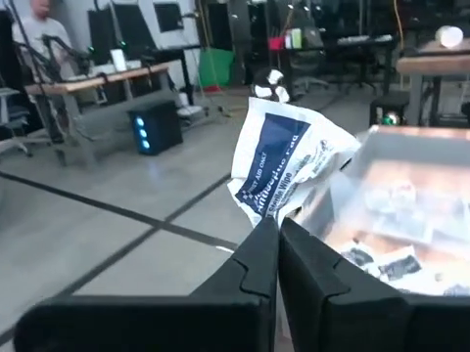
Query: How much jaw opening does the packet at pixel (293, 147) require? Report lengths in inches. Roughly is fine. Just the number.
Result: 2
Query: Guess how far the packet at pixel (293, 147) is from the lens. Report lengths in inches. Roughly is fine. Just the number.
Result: 5
